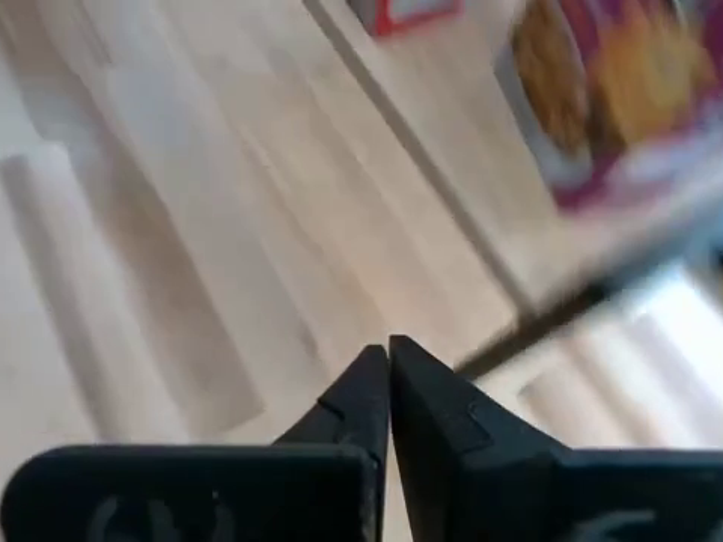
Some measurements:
Which is the more faraway one, the surface at (404, 350) or the surface at (436, 42)?
the surface at (436, 42)
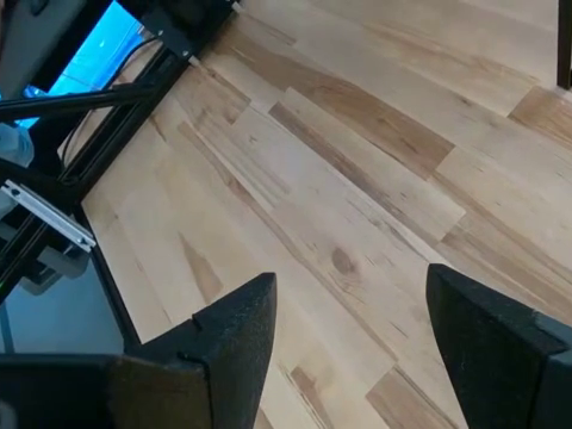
Which is the more faraway one, the surface at (51, 296) or the surface at (520, 113)?
the surface at (51, 296)
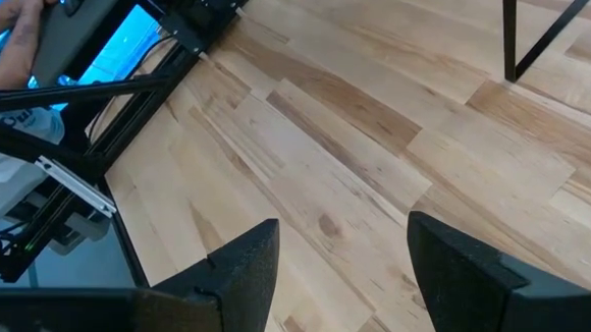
Which is the more faraway one, the surface at (495, 150) or the surface at (231, 19)?
the surface at (231, 19)
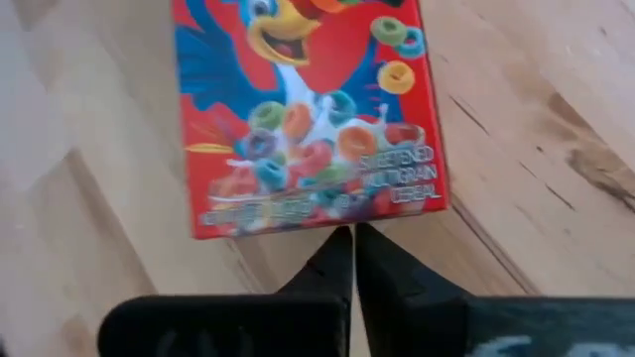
Which is the more faraway one, the surface at (398, 162) or the surface at (485, 93)?
the surface at (485, 93)
